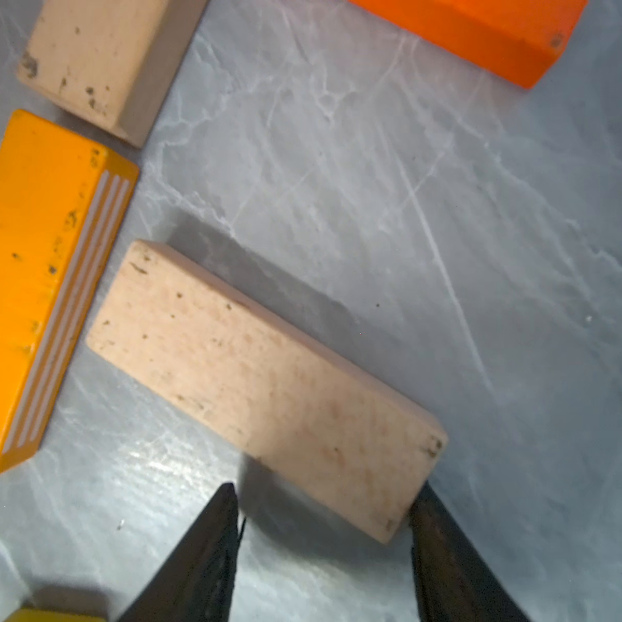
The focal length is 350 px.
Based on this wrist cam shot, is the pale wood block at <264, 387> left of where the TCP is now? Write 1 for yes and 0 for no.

1

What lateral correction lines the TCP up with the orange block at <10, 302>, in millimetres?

82 mm to the left.

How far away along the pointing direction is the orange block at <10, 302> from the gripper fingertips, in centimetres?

1.7 cm.

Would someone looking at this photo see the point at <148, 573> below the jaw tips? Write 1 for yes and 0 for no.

1.

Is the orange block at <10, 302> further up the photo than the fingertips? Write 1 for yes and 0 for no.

1.

